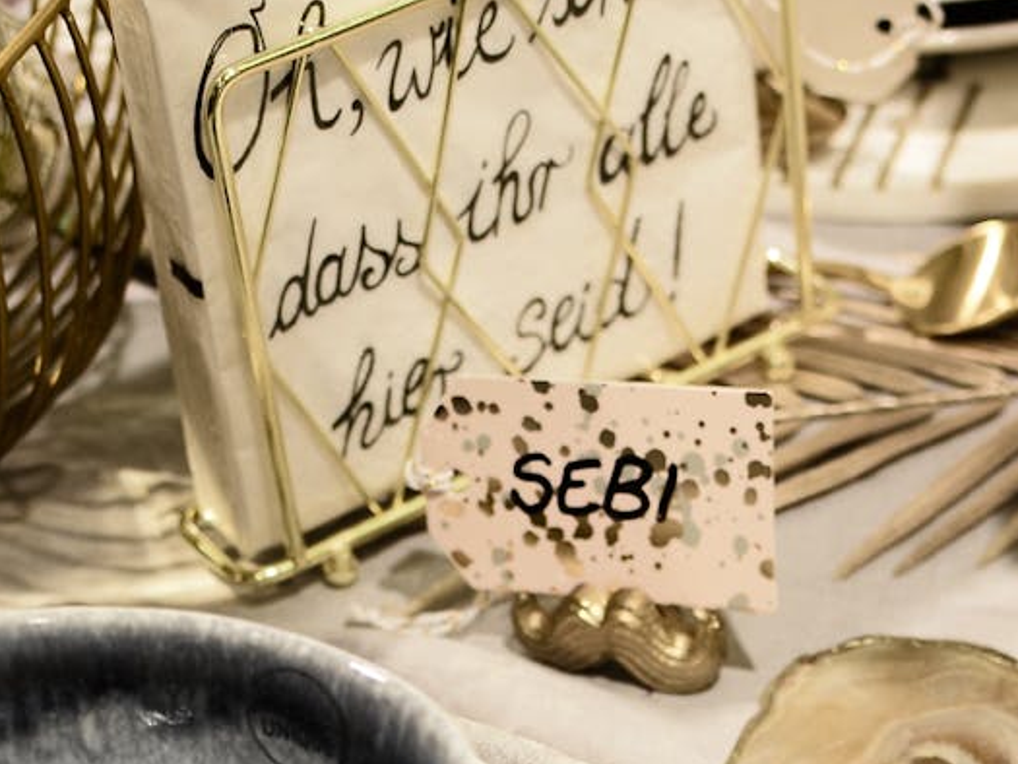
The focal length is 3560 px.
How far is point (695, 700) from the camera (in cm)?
89.8
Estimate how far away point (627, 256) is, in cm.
96.5
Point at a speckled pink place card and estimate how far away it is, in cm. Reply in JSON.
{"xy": [605, 489], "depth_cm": 87.9}
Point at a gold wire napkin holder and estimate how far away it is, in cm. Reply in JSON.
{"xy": [689, 351], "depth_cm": 100.3}
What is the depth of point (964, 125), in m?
1.087
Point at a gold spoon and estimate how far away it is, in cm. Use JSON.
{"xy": [966, 276], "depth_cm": 102.4}
